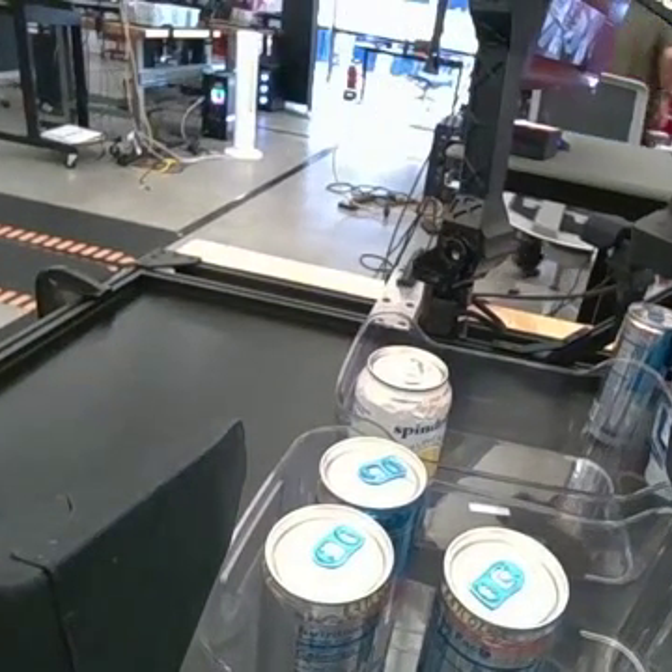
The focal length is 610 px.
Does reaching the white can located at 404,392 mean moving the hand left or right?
left
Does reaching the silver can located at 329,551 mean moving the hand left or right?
left
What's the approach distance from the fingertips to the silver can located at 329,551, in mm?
around 105 millimeters
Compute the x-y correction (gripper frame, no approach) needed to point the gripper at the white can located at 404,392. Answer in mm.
left 16 millimeters; down 110 millimeters
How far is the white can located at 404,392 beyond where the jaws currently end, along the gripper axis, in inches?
around 10 inches
